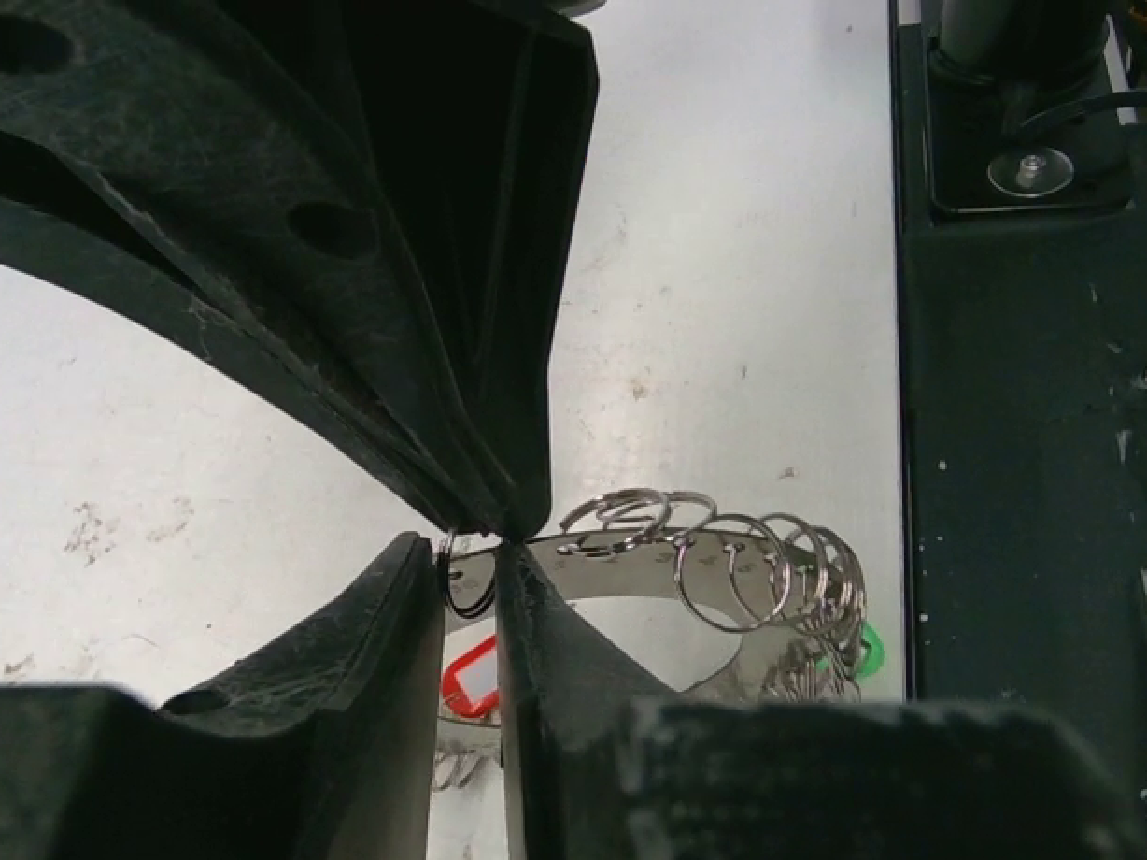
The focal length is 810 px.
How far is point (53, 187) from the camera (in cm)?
7.5
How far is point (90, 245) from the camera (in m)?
0.081
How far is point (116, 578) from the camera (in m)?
0.363
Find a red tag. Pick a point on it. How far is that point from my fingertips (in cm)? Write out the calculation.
Where the fingertips would meet: at (462, 551), depth ≈ 14.9 cm
Red tag: at (469, 690), depth ≈ 28.8 cm
Ahead = object depth − fingertip depth = 28.8 − 14.9 = 13.9 cm
Right of the fingertips ≈ -0.2 cm
Down from the fingertips ≈ 6.6 cm
Straight-line distance = √(ahead² + right² + down²) = √(13.9² + (-0.2)² + 6.6²) = 15.4 cm
